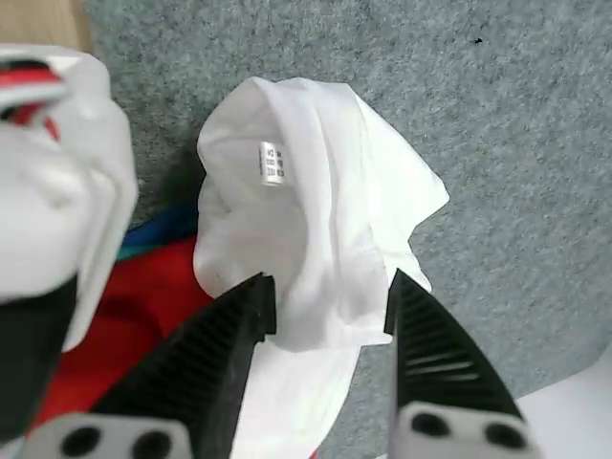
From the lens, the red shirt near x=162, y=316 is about 166 millimeters away.
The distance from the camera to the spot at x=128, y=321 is 159 millimeters.
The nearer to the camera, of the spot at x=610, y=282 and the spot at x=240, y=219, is the spot at x=240, y=219.
